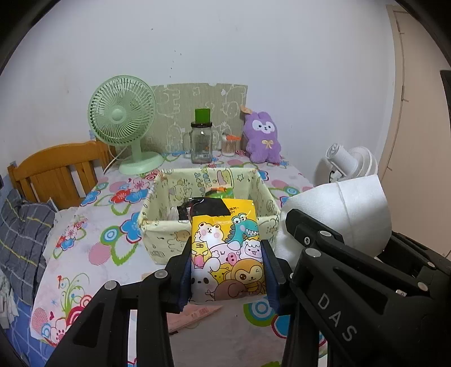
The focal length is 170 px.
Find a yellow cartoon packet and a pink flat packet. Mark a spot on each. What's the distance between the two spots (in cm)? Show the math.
Yellow cartoon packet: at (227, 248), depth ≈ 9.9 cm
Pink flat packet: at (194, 314), depth ≈ 18.6 cm
Difference across the image ≈ 13.0 cm
Depth difference = 18.6 − 9.9 = 8.7 cm
Straight-line distance = √(difference across the image² + depth difference²) = √(13.0² + 8.7²) = 15.6 cm
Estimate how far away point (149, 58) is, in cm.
44.3
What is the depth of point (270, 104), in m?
0.639
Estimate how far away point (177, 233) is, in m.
0.208
